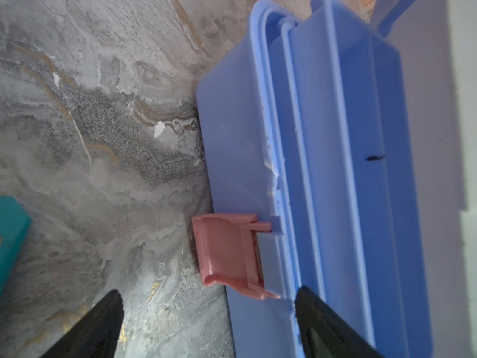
### What is the projected distance from the fingertips to the pink latch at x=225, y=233 along the approach direction? Answer in a sentence.
Projected onto the approach axis, the distance from the fingertips to the pink latch comes to 45 mm.

### Does the pink latch appear on the left or right relative to the tool tip? Answer in a sentence.
Aligning the TCP with the pink latch requires a shift to the right.

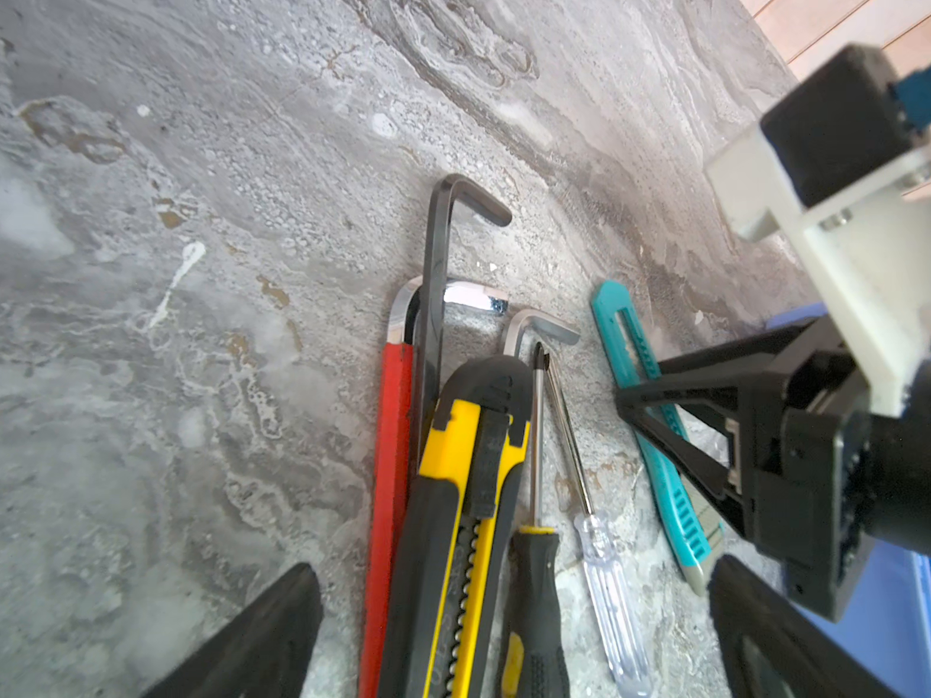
### What is the projected distance from the fingertips to the black-handled screwdriver along the approach direction? Answer in a sentence.
Projected onto the approach axis, the distance from the fingertips to the black-handled screwdriver comes to 16 mm.

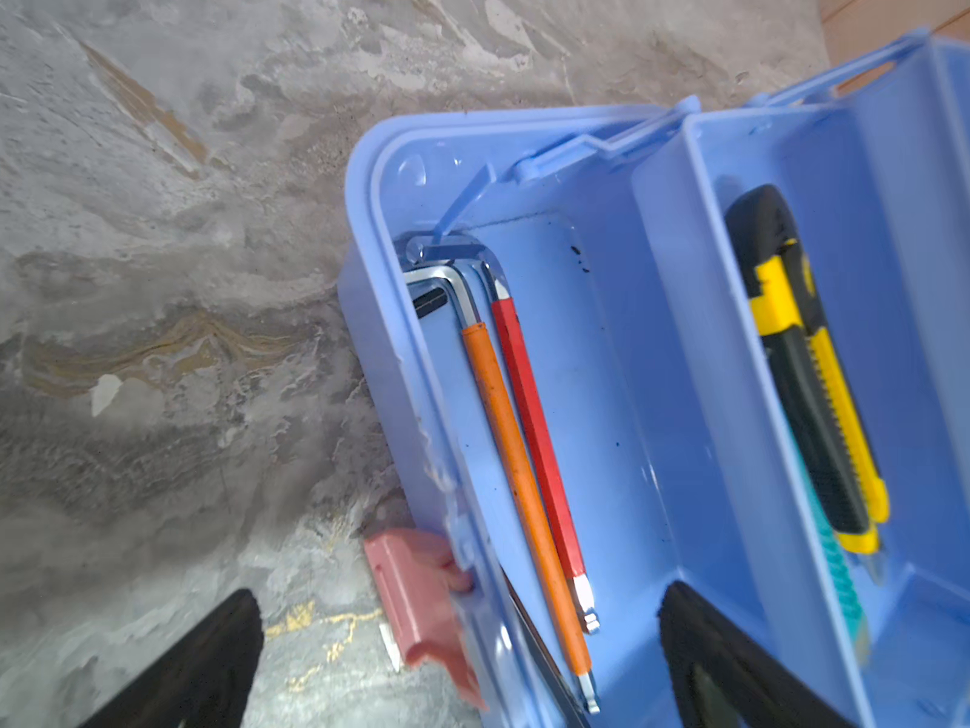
### What is the projected distance from the fingertips to the pink latch along the approach direction? Answer in a sentence.
Projected onto the approach axis, the distance from the fingertips to the pink latch comes to 34 mm.

